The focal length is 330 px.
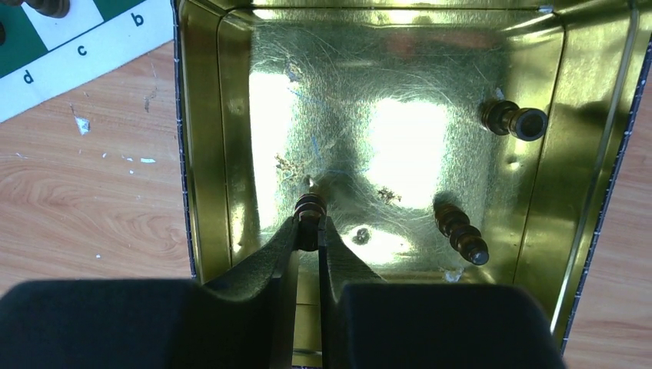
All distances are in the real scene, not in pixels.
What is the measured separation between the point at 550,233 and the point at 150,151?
0.717 ft

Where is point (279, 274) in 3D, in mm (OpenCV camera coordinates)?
(-11, 23, 81)

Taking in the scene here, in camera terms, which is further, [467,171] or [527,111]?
[467,171]

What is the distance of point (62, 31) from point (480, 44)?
21.5 cm

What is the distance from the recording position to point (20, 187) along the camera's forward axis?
0.204m

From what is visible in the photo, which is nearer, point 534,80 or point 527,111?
point 527,111

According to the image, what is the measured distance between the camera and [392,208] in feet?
0.620

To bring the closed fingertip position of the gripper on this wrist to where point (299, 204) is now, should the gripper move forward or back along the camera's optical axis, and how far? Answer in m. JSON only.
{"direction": "forward", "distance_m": 0.035}

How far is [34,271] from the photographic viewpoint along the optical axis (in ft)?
0.727

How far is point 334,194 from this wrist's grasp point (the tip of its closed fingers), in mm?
43

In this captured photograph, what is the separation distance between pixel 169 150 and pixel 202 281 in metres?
0.080

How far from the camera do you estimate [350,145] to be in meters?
0.180

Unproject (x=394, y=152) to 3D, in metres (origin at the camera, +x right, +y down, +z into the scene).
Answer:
(0.039, -0.016, 0.179)

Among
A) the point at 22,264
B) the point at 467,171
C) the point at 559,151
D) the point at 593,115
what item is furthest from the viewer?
the point at 22,264

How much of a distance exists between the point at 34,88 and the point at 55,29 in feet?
0.117

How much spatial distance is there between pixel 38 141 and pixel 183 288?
0.225 meters

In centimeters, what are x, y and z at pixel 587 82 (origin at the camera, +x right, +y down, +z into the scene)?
(11.3, -4.3, 13.9)

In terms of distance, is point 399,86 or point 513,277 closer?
point 399,86

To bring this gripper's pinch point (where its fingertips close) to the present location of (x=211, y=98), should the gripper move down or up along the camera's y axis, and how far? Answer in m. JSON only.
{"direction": "up", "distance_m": 0.059}

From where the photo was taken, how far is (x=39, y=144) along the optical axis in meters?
0.194

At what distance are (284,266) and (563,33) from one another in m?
0.170

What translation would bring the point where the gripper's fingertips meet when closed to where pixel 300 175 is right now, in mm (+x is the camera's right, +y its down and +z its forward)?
(-7, -23, 37)

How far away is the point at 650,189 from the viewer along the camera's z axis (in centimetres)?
17.8

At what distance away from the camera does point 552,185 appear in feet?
0.534

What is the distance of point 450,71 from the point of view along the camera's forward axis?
6.51 inches

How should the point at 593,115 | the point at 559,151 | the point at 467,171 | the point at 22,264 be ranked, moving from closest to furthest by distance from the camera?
the point at 593,115 < the point at 559,151 < the point at 467,171 < the point at 22,264

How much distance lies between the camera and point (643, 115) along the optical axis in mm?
169
